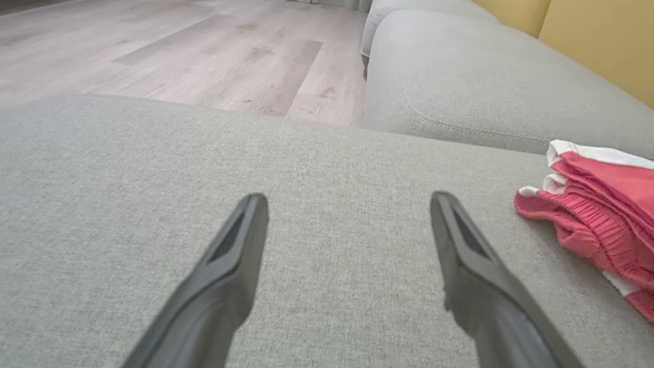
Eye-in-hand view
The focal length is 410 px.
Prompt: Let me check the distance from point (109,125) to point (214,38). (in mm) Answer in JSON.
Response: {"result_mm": 1902}

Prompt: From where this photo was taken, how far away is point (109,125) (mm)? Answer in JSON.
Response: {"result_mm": 370}

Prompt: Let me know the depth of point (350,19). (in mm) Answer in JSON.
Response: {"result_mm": 3115}

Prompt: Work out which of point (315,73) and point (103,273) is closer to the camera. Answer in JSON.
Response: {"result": "point (103,273)"}

